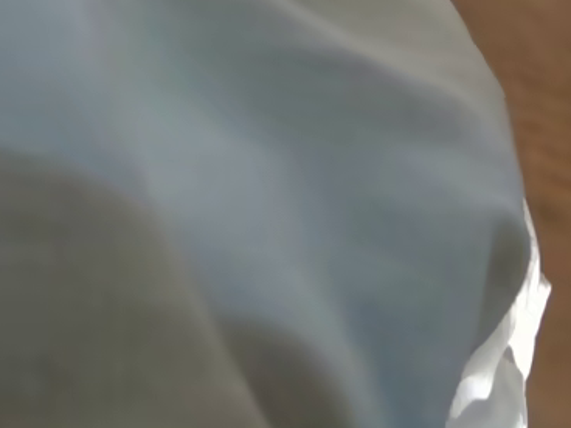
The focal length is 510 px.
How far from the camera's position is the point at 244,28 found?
224 millimetres

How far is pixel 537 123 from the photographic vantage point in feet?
0.886

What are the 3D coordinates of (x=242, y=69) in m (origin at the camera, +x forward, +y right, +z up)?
(0.221, -0.017, 0.062)

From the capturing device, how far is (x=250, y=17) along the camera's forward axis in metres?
0.226

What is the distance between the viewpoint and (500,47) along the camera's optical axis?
0.890ft

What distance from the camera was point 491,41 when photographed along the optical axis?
0.271 metres

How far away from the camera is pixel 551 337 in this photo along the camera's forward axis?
10.41 inches

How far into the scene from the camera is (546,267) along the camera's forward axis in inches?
10.49

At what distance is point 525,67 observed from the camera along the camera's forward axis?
10.68 inches

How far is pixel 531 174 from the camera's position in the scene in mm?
268

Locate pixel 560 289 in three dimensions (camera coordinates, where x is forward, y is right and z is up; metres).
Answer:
(0.266, 0.155, -0.042)

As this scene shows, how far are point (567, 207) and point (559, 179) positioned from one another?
0.054 ft

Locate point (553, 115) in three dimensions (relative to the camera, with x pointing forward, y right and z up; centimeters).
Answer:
(27.0, 15.2, 5.6)
